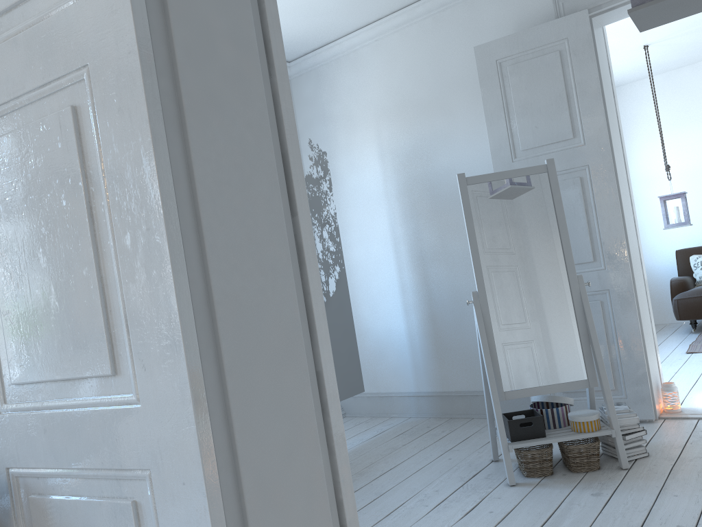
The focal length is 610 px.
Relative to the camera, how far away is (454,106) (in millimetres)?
4054

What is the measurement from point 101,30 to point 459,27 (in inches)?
133

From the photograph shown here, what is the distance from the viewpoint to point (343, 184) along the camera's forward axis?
15.3ft

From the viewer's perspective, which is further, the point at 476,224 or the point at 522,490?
the point at 476,224

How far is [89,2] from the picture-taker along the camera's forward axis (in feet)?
3.46

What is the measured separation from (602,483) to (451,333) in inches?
66.3

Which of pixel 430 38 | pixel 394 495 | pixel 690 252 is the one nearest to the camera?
pixel 394 495

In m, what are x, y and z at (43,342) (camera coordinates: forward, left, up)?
(1.17, 0.59, -0.13)

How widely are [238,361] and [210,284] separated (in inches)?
5.8

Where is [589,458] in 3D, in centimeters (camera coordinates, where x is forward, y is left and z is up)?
(298, -117, -90)

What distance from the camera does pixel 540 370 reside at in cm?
295

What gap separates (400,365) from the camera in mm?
4487

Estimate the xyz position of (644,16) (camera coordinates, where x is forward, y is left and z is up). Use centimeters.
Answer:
(188, -91, 80)

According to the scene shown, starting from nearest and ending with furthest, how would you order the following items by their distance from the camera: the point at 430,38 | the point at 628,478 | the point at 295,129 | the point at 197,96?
1. the point at 197,96
2. the point at 295,129
3. the point at 628,478
4. the point at 430,38

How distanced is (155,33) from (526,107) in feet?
9.67

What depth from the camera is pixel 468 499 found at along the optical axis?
2.71 m

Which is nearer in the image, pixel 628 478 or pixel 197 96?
pixel 197 96

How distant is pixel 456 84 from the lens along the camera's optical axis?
4031 mm

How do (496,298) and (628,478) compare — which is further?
(496,298)

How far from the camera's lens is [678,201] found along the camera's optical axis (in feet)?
18.4

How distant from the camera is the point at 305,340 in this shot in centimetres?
126

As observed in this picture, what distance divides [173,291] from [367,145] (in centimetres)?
366

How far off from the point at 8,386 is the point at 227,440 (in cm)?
52
